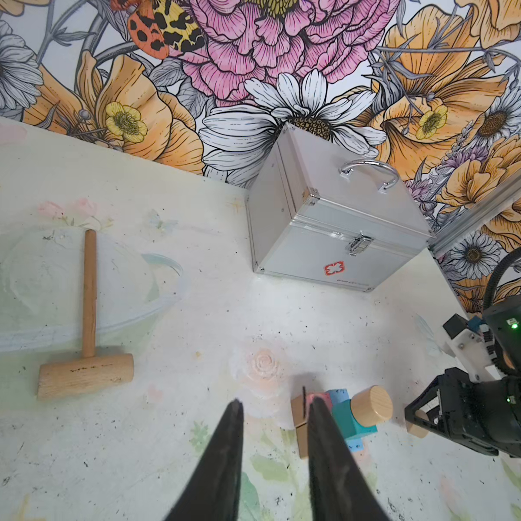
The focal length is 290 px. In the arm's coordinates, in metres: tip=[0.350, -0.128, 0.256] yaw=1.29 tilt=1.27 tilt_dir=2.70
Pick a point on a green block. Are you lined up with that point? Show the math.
Green block: pixel (353, 431)
Going straight down, the gripper lands at: (142, 505)
Offset right in the picture ≈ 0.170 m
Offset up in the picture ≈ 0.052 m
Picture right, in the arm's axes = (cos(yaw), sin(yaw)) = (cos(1.29), sin(1.29)) = (0.277, 0.961)
Picture up, in the arm's axes = (-sin(yaw), cos(yaw)) = (-0.961, 0.277)
Move = offset right × picture right + offset up × picture up = 0.170 × (0.277, 0.961) + 0.052 × (-0.961, 0.277) = (-0.003, 0.178) m
Target = tip + move = (0.350, -0.128) + (-0.003, 0.178) = (0.347, 0.050) m
Distance to move = √((-0.003)² + 0.178²) = 0.178 m
Lined up (within 0.02 m)? 0.178 ≥ 0.02, so no
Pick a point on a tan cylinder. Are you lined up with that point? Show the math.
Tan cylinder: pixel (370, 402)
Going straight down, the gripper lands at: (142, 505)
Offset right in the picture ≈ 0.167 m
Offset up in the picture ≈ 0.067 m
Picture right, in the arm's axes = (cos(yaw), sin(yaw)) = (cos(1.29), sin(1.29)) = (0.277, 0.961)
Picture up, in the arm's axes = (-sin(yaw), cos(yaw)) = (-0.961, 0.277)
Move = offset right × picture right + offset up × picture up = 0.167 × (0.277, 0.961) + 0.067 × (-0.961, 0.277) = (-0.018, 0.179) m
Target = tip + move = (0.350, -0.128) + (-0.018, 0.179) = (0.332, 0.051) m
Distance to move = √((-0.018)² + 0.179²) = 0.180 m
Lined up (within 0.02 m)? 0.180 ≥ 0.02, so no
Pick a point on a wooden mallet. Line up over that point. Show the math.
Wooden mallet: pixel (86, 375)
Going straight down, the gripper lands at: (142, 505)
Offset right in the picture ≈ -0.076 m
Offset up in the picture ≈ 0.080 m
Picture right, in the arm's axes = (cos(yaw), sin(yaw)) = (cos(1.29), sin(1.29)) = (0.277, 0.961)
Picture up, in the arm's axes = (-sin(yaw), cos(yaw)) = (-0.961, 0.277)
Move = offset right × picture right + offset up × picture up = -0.076 × (0.277, 0.961) + 0.080 × (-0.961, 0.277) = (-0.098, -0.051) m
Target = tip + move = (0.350, -0.128) + (-0.098, -0.051) = (0.252, -0.179) m
Distance to move = √((-0.098)² + (-0.051)²) = 0.110 m
Already lined up (within 0.02 m)? 0.110 ≥ 0.02, so no
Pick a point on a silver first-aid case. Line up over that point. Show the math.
Silver first-aid case: pixel (338, 225)
Going straight down, the gripper lands at: (142, 505)
Offset right in the picture ≈ 0.153 m
Offset up in the picture ≈ 0.274 m
Picture right, in the arm's axes = (cos(yaw), sin(yaw)) = (cos(1.29), sin(1.29)) = (0.277, 0.961)
Picture up, in the arm's axes = (-sin(yaw), cos(yaw)) = (-0.961, 0.277)
Move = offset right × picture right + offset up × picture up = 0.153 × (0.277, 0.961) + 0.274 × (-0.961, 0.277) = (-0.221, 0.223) m
Target = tip + move = (0.350, -0.128) + (-0.221, 0.223) = (0.129, 0.095) m
Distance to move = √((-0.221)² + 0.223²) = 0.314 m
Already lined up (within 0.02 m)? 0.314 ≥ 0.02, so no
